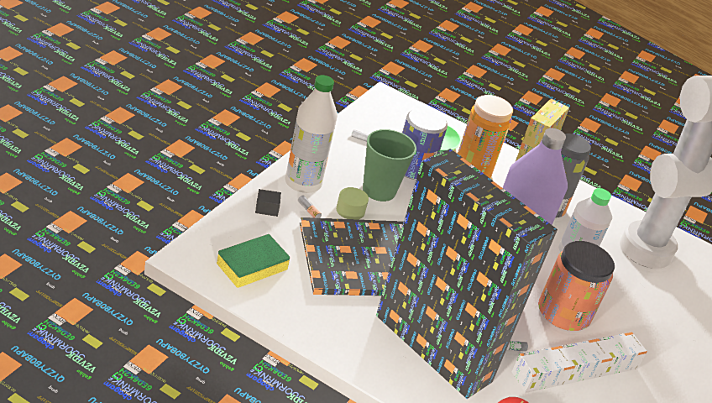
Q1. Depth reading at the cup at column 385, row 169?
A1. roughly 166 centimetres

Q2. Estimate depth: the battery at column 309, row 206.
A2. roughly 164 centimetres

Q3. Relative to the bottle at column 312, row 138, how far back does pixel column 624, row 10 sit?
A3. roughly 249 centimetres

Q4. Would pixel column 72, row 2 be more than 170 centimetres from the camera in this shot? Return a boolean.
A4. true

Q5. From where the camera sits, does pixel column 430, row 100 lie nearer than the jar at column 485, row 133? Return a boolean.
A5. false

